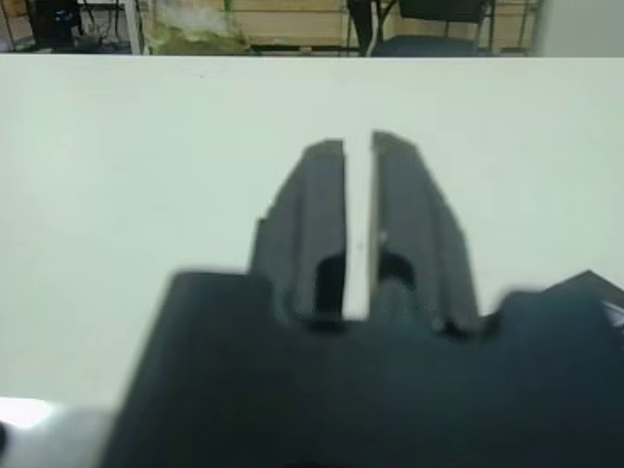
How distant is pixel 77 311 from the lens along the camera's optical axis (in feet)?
0.777

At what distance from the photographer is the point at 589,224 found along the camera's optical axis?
0.288 meters

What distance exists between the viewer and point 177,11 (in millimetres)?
2193

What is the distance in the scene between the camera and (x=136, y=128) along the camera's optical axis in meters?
0.450

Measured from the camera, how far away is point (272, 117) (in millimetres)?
471

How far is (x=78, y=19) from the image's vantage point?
3.238 meters

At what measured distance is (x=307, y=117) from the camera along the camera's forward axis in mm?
469

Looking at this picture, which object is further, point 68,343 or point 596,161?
point 596,161

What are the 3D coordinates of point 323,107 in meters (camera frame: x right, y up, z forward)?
(0.011, 0.127, 0.496)

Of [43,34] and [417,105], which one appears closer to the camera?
[417,105]

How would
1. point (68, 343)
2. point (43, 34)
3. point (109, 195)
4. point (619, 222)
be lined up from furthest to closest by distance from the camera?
point (43, 34) → point (109, 195) → point (619, 222) → point (68, 343)

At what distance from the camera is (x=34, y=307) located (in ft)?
0.790

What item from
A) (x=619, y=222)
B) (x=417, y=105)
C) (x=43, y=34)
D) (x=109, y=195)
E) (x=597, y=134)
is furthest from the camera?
(x=43, y=34)

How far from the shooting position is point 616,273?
246 mm

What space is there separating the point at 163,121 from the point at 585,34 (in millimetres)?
2802

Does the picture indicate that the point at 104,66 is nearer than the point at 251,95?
No

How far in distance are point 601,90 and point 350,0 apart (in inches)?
81.24

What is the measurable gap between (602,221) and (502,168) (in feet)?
0.290

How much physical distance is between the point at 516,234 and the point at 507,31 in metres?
2.713

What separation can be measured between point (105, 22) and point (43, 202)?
348.3 cm

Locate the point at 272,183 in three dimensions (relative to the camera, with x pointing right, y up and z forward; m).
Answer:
(-0.027, 0.035, 0.348)

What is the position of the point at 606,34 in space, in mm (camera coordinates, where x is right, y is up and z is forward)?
(1582, 1070, 2495)

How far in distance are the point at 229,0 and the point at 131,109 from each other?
2174 mm
